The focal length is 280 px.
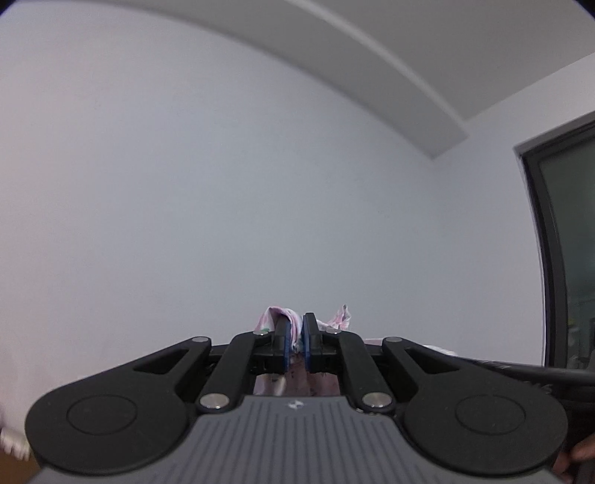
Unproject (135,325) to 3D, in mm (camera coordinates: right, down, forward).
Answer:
(-457, 204, 671)

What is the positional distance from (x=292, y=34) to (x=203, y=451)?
137.4 cm

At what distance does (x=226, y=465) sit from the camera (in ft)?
0.137

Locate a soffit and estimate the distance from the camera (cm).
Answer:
[372,85], 119.6 cm

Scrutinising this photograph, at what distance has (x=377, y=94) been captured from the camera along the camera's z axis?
1243 mm

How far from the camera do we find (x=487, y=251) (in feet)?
4.006

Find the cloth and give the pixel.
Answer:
(293, 323)

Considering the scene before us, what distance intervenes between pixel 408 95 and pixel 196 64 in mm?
1042

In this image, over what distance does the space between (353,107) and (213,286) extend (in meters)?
1.115

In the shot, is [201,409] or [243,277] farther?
[243,277]

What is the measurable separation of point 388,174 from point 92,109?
1324mm

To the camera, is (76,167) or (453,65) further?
(453,65)

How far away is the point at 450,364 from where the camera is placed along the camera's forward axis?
78 millimetres

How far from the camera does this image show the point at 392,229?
47.92 inches

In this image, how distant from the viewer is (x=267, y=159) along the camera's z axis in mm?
980

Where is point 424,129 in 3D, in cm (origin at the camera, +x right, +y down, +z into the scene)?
(73.3, -71.2, 140.4)

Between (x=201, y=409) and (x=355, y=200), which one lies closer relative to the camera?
(x=201, y=409)

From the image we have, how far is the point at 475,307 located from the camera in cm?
122.1

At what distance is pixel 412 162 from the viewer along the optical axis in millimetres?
1438
